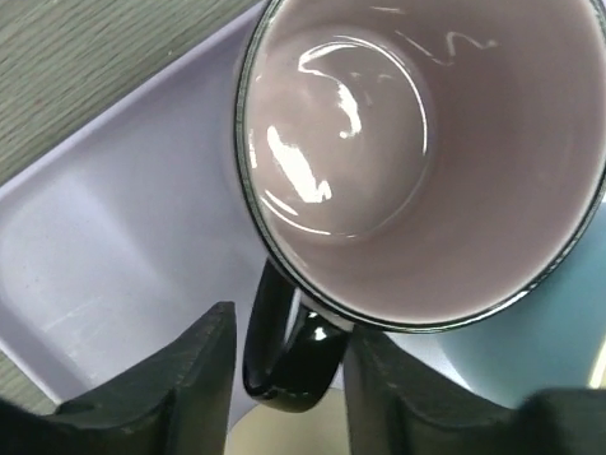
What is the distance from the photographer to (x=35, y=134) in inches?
6.67

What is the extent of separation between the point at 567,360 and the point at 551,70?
2.73 inches

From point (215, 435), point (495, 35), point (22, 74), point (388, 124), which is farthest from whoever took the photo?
point (388, 124)

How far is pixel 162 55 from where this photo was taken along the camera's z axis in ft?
0.58

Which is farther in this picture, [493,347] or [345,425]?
[345,425]

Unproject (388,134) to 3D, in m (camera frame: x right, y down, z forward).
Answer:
(0.033, -0.036, 0.196)

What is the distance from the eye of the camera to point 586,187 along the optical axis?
120 millimetres

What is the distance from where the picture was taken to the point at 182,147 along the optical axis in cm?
17.9

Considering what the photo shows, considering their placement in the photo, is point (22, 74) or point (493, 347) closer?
point (493, 347)

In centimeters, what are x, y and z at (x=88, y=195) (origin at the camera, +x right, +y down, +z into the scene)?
(-7.5, -1.1, 17.4)

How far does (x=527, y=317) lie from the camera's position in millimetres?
127

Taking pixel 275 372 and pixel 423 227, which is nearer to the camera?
pixel 275 372

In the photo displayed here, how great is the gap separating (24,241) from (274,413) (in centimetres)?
11.0

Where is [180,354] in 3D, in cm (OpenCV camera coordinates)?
(-2.5, 2.6, 9.9)

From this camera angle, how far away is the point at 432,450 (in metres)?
0.05

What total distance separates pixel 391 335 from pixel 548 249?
9.9 cm

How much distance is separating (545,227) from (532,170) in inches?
0.72

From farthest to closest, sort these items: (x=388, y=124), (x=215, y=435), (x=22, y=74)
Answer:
1. (x=388, y=124)
2. (x=22, y=74)
3. (x=215, y=435)

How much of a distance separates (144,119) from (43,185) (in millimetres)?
41

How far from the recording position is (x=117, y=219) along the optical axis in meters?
0.18

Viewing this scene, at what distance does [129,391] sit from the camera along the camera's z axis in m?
0.08

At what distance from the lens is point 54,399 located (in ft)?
0.58

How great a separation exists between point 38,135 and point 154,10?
0.06 metres
